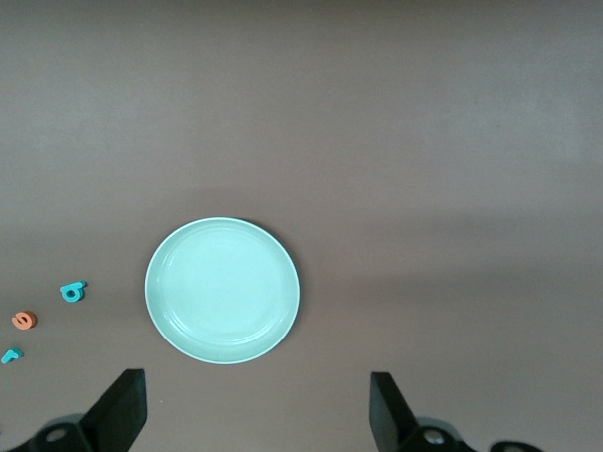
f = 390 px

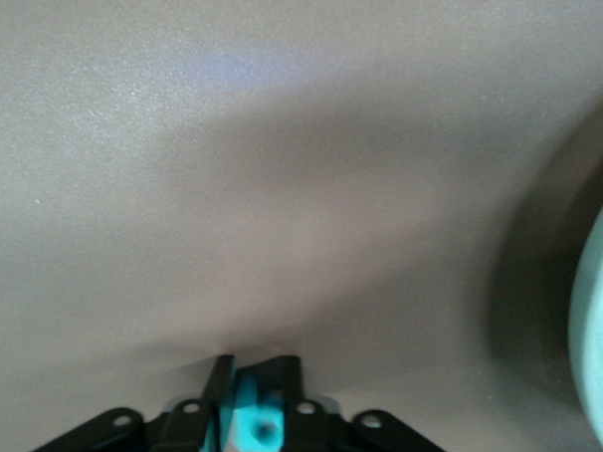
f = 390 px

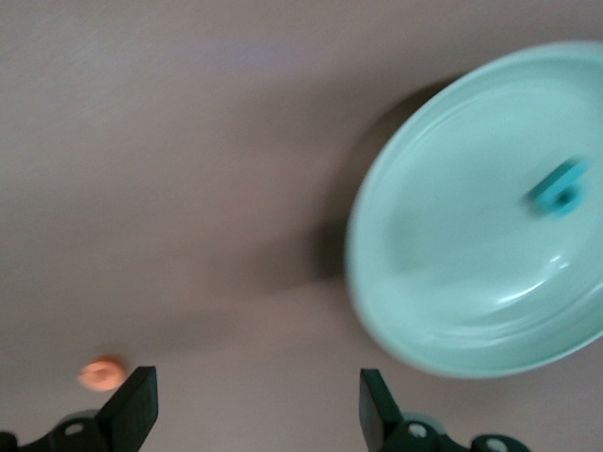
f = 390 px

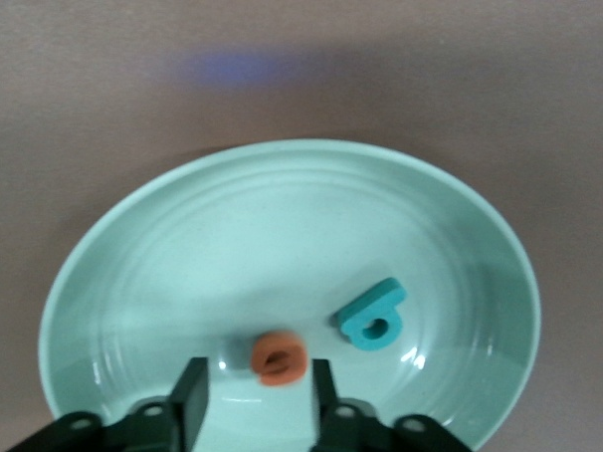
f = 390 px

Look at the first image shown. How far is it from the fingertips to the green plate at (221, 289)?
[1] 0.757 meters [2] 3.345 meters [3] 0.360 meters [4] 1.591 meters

[3]

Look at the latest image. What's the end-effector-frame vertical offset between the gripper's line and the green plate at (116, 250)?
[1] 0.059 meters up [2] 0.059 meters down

[1]

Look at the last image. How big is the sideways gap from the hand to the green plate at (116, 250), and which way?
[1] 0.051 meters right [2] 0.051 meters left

[2]

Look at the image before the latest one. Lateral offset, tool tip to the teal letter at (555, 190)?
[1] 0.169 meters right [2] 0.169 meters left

[1]

